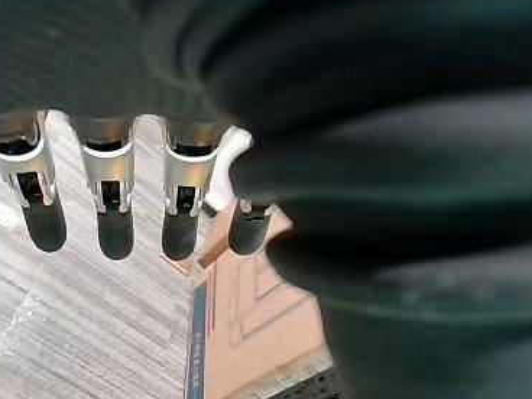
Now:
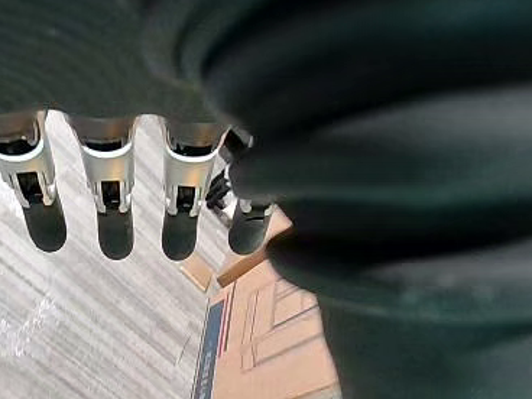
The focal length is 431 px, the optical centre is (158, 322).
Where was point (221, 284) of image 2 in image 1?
[203, 265]
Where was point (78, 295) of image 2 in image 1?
[61, 290]
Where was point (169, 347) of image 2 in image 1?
[158, 332]
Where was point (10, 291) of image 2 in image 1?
out of view
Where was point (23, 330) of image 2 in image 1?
[11, 329]
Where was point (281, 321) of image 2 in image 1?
[264, 293]
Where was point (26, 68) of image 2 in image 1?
on the gripper
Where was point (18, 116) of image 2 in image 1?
on the gripper
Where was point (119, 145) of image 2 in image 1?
on the gripper
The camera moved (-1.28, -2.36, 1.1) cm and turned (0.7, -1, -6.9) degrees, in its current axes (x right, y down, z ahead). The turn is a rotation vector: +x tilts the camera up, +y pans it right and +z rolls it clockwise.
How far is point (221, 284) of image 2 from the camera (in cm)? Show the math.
In image 1: (203, 265)
Lens distortion: small
Without the rotation = (203, 265) rotated by (-0.7, 1, 6.9) degrees = (217, 276)
Disparity in y = 276 − 284 = -8 px, too small to triangulate
Estimated depth ≈ 125.7 cm
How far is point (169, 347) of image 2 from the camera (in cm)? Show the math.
In image 1: (158, 332)
Lens distortion: small
Without the rotation = (158, 332) rotated by (-0.7, 1, 6.9) degrees = (164, 338)
Disparity in y = 338 − 347 = -9 px, too small to triangulate
Estimated depth ≈ 103.1 cm
